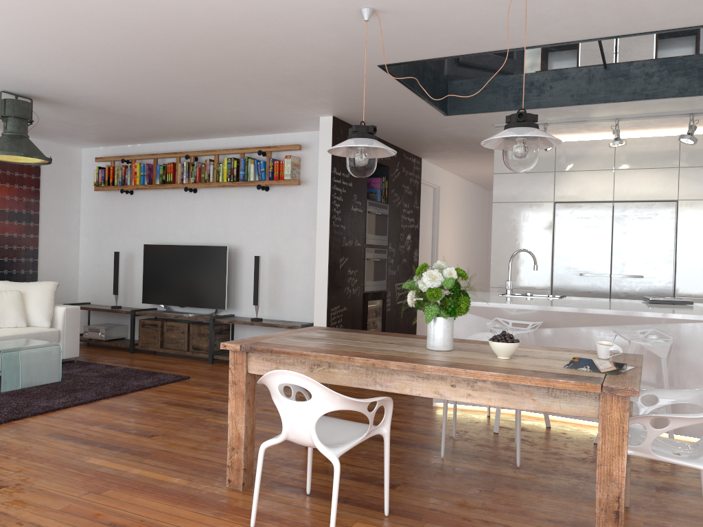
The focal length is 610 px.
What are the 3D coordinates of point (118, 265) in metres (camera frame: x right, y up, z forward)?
(-2.80, -0.02, 7.32)

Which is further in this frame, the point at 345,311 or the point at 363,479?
the point at 345,311

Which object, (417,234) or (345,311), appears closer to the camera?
(345,311)

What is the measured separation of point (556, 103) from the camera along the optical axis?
510 centimetres

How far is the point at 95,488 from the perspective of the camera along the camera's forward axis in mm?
3003

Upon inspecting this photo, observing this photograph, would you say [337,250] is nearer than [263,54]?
No

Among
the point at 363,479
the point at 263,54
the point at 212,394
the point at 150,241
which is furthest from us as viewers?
the point at 150,241

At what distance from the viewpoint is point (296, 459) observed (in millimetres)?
3533

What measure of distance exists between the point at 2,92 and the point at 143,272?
2591 millimetres

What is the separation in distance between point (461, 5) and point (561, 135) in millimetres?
3474

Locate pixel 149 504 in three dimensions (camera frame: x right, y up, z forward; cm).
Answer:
(-94, -112, 283)

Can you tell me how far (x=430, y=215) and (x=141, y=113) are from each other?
4.24 metres

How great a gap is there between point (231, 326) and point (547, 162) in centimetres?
386

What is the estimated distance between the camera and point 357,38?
145 inches

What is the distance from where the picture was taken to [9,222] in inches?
278

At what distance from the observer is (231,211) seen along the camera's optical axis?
688cm

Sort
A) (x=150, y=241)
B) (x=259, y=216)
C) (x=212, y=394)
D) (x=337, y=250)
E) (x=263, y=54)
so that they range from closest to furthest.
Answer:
1. (x=263, y=54)
2. (x=212, y=394)
3. (x=337, y=250)
4. (x=259, y=216)
5. (x=150, y=241)

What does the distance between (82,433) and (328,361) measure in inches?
81.9

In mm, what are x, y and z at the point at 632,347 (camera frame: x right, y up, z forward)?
(1775, -531, 3843)

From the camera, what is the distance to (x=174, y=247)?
6999 millimetres

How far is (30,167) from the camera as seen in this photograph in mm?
7289

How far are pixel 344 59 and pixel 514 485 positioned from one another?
111 inches

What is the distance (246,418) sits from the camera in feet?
9.97
